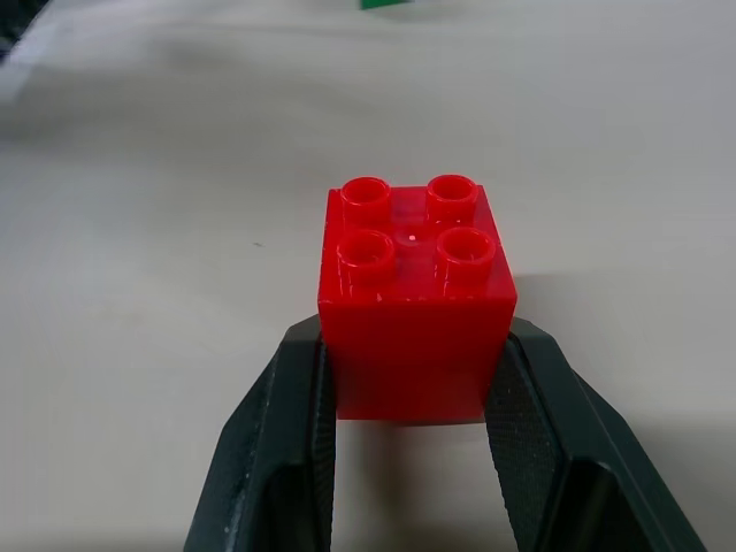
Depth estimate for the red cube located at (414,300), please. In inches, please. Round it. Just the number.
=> 3
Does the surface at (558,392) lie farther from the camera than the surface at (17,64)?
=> No.
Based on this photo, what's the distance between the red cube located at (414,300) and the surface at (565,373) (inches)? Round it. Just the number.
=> 1
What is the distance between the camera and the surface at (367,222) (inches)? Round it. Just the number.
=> 3
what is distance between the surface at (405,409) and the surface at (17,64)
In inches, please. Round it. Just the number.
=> 12
